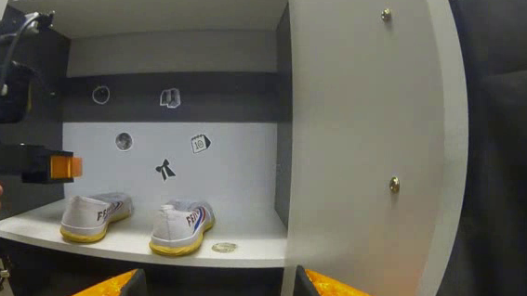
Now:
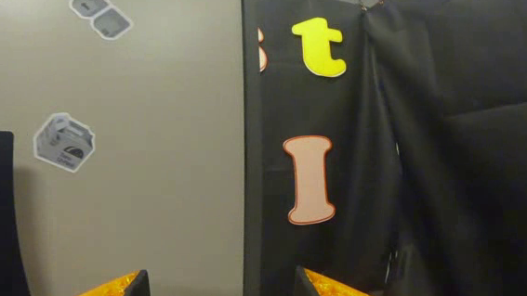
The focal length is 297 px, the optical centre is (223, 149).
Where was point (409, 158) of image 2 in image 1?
hidden
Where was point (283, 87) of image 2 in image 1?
hidden
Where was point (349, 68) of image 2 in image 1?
hidden
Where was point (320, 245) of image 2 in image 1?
hidden
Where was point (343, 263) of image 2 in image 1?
hidden
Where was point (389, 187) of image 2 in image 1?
hidden
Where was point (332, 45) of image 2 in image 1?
hidden
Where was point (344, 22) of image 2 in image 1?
out of view
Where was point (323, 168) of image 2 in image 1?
hidden
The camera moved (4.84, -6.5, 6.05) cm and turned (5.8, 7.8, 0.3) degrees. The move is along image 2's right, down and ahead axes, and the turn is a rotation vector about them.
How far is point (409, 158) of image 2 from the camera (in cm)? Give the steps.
In image 1: hidden, so can't triangulate
Estimated depth ≈ 81.7 cm
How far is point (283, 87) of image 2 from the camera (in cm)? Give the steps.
In image 1: hidden, so can't triangulate
Estimated depth ≈ 93.6 cm
